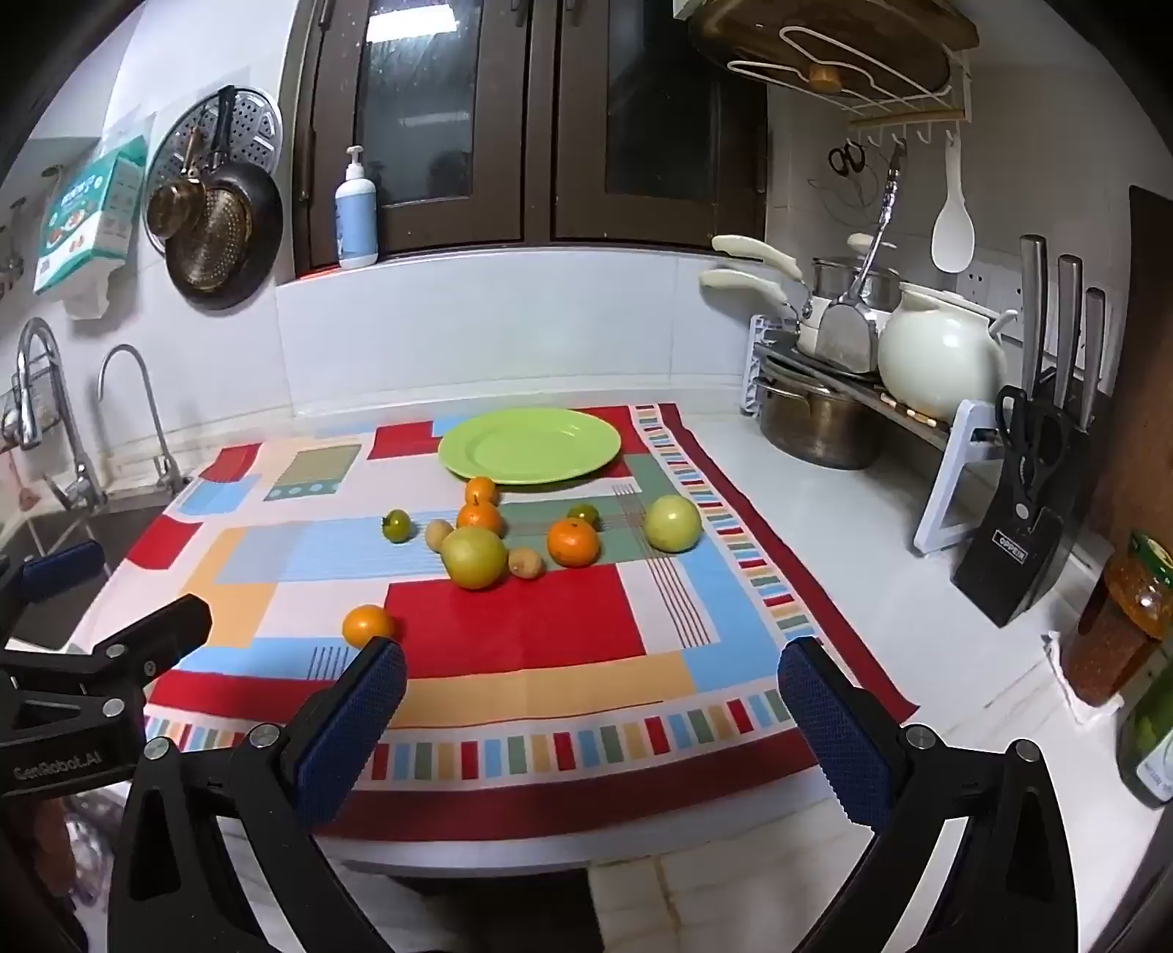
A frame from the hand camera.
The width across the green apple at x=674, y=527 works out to 49 millimetres.
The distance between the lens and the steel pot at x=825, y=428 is 523 millimetres.
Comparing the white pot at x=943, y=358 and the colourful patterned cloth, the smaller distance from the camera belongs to the colourful patterned cloth.
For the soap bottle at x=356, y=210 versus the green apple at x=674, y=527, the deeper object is the soap bottle.
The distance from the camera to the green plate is 558 millimetres.
